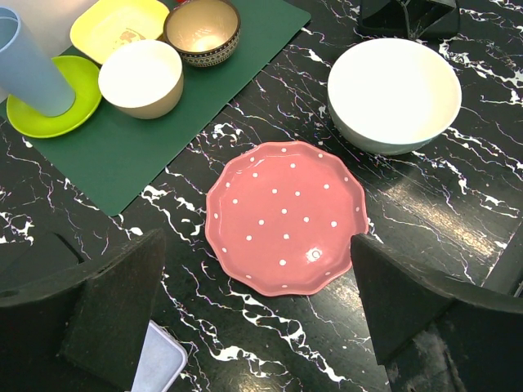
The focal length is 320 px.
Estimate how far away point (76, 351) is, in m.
0.076
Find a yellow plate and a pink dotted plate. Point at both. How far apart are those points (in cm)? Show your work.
Yellow plate: at (113, 24), depth ≈ 53.4 cm
Pink dotted plate: at (286, 202), depth ≈ 40.4 cm
Difference across the image ≈ 41.3 cm
Depth difference = 53.4 − 40.4 = 13.0 cm
Distance = √(difference across the image² + depth difference²) = √(41.3² + 13.0²) = 43.3 cm
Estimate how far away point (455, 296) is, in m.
0.076
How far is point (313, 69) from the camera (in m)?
0.485
